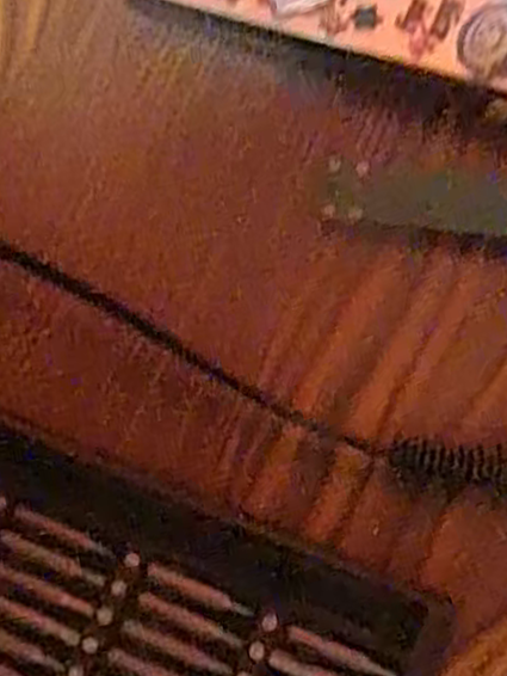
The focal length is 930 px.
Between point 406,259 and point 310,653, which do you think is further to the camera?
point 406,259

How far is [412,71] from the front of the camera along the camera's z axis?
0.272m

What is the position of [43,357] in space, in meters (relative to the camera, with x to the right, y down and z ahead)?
(-0.054, 0.005, 0.241)

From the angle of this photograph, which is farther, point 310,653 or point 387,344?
point 387,344

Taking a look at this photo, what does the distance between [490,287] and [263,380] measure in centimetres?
6.8

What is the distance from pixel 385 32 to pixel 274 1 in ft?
0.112

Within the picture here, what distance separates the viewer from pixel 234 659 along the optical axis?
20.2 centimetres

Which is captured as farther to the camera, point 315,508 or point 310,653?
point 315,508

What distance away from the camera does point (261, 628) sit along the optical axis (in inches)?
8.01

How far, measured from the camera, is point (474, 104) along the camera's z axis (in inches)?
10.54

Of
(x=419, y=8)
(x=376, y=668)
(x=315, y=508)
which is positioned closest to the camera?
(x=376, y=668)

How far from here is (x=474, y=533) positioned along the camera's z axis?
22.4 cm

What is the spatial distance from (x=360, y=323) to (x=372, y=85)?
0.237 ft

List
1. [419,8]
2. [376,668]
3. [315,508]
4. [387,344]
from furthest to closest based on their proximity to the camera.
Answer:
1. [419,8]
2. [387,344]
3. [315,508]
4. [376,668]

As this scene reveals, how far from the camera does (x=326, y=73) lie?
276 millimetres

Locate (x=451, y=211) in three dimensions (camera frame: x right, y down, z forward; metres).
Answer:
(0.055, -0.035, 0.260)

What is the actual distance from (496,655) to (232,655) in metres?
0.063

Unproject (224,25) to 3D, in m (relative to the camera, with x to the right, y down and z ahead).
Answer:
(-0.008, -0.092, 0.284)

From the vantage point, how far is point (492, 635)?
214mm

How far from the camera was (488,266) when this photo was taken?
0.255m

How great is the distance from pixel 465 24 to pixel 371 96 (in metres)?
0.033

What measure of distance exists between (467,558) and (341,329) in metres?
0.069

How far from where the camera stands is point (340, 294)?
0.253 meters
